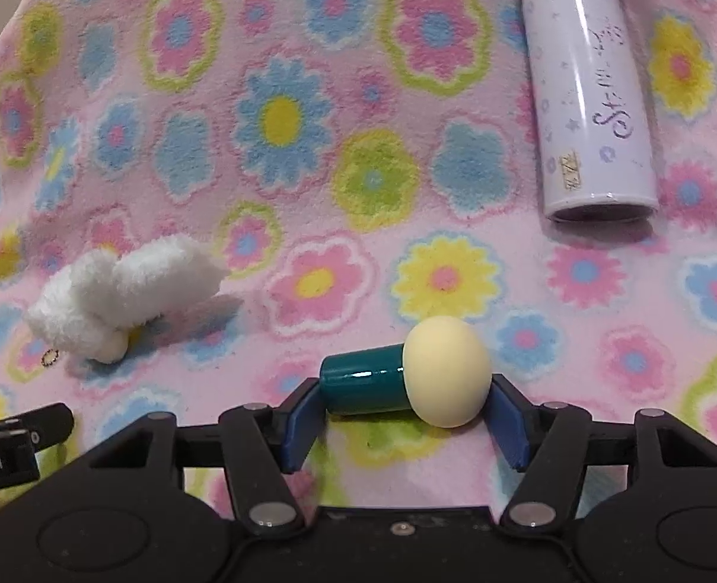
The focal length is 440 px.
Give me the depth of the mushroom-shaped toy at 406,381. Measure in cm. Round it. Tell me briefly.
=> 13 cm.
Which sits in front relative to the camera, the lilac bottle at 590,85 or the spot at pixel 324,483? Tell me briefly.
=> The spot at pixel 324,483, I think.
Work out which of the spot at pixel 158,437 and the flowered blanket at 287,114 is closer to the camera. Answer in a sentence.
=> The spot at pixel 158,437 is closer.
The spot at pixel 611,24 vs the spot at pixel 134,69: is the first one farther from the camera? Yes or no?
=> no
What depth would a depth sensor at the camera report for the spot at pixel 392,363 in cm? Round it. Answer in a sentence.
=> The camera is 13 cm from the spot at pixel 392,363.
